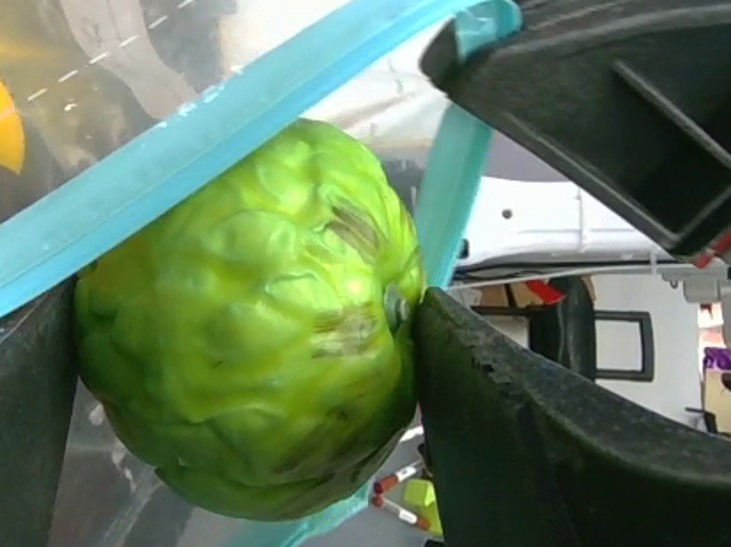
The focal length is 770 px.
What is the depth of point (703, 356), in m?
2.526
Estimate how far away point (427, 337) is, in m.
0.125
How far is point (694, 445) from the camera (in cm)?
7.0
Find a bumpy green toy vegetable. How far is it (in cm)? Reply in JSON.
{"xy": [253, 315], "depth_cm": 11.4}
